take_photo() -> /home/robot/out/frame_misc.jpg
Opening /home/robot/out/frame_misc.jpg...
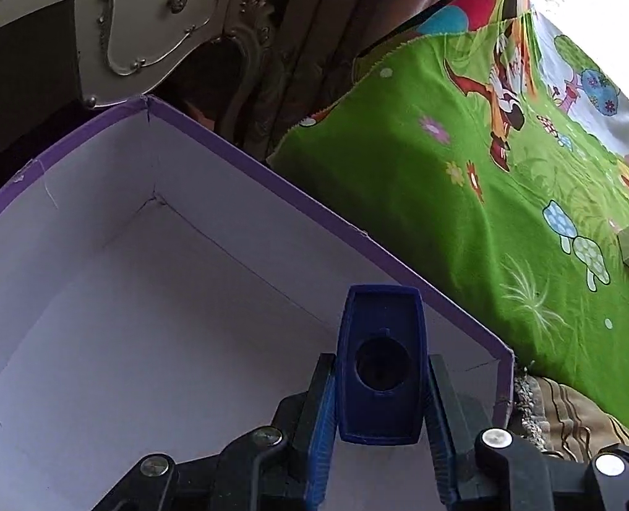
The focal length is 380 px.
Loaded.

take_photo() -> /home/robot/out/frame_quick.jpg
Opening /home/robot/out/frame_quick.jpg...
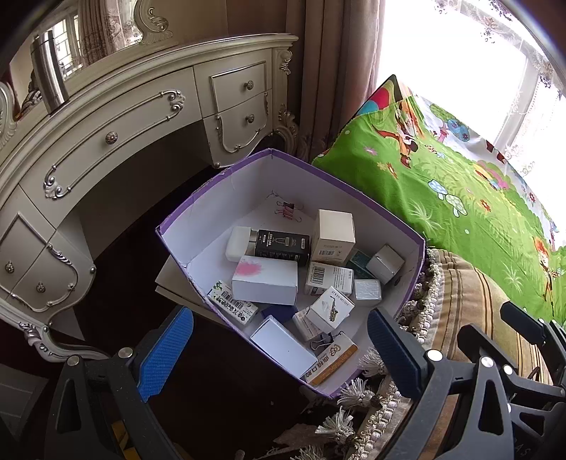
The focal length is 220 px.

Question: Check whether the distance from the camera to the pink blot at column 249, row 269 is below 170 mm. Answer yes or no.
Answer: No

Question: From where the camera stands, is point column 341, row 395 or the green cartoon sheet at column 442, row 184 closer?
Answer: Point column 341, row 395, I think.

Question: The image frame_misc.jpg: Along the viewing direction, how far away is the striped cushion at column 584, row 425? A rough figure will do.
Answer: Looks like 171 mm.

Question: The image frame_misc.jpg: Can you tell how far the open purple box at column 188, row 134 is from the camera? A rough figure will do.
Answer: Somewhere near 233 mm.

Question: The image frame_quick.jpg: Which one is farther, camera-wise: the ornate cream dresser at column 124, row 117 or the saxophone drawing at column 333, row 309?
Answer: The ornate cream dresser is more distant.

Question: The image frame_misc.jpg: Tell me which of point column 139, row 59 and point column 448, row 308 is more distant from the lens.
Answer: Point column 139, row 59 is more distant.

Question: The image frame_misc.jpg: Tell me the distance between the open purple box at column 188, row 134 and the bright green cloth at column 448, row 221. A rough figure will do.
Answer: That's roughly 178 mm.

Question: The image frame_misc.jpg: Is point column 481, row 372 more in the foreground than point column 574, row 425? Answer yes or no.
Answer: No

